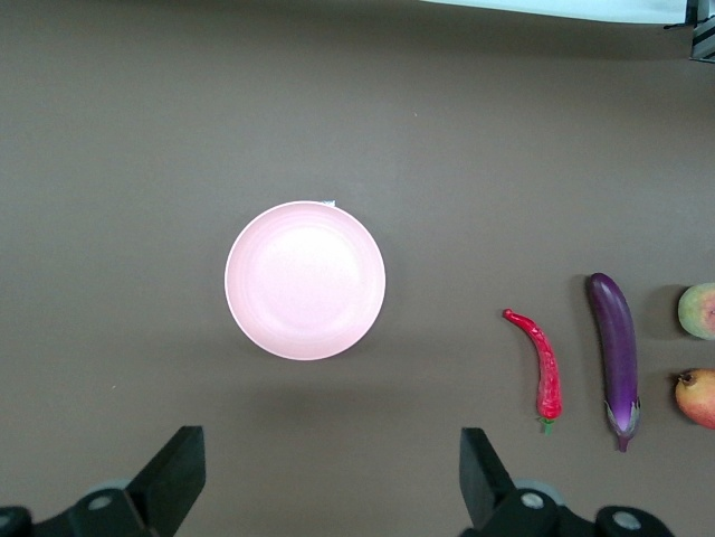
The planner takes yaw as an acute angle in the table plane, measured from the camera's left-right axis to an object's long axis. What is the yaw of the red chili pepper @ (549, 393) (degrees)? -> 70°.
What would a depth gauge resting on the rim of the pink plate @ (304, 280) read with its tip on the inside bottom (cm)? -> 1.7 centimetres.
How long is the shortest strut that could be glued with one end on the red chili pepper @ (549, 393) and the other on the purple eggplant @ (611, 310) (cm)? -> 6.2 centimetres.
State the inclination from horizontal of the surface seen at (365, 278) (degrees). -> 27°.
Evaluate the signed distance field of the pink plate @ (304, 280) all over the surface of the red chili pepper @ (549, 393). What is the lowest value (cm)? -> 16.6 centimetres.
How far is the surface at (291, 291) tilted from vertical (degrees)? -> 88°.
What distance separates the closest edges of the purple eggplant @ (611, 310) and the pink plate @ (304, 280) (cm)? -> 27.5 centimetres.
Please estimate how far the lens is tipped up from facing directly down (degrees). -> 4°.
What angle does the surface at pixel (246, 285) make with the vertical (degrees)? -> 68°.
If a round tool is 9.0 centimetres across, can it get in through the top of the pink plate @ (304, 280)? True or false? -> True.
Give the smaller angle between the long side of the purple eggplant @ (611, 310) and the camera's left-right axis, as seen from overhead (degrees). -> 79°.
